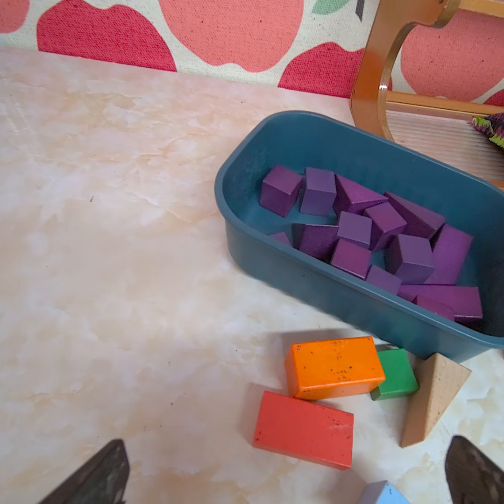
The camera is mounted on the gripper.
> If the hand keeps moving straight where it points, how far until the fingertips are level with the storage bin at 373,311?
About 12.1cm.
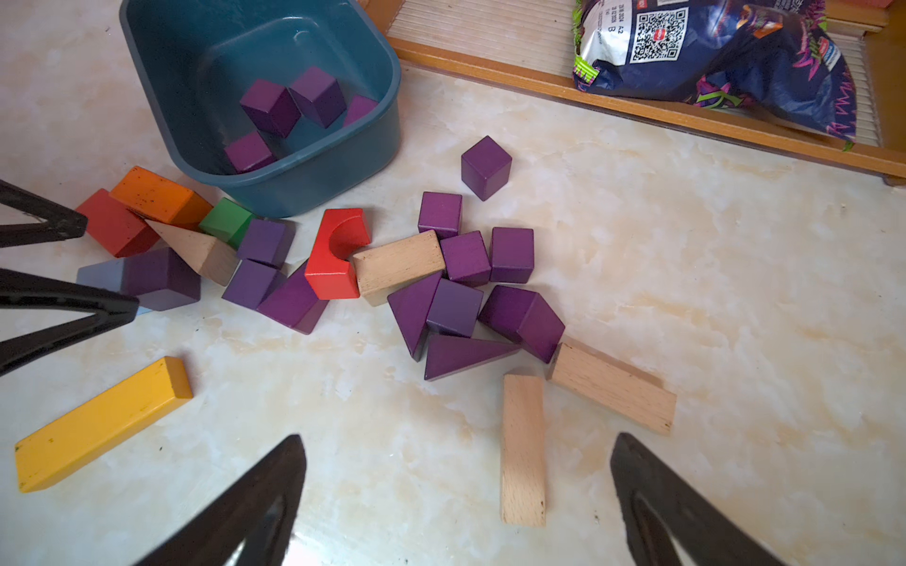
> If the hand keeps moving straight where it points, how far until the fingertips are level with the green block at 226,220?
About 17.3cm.
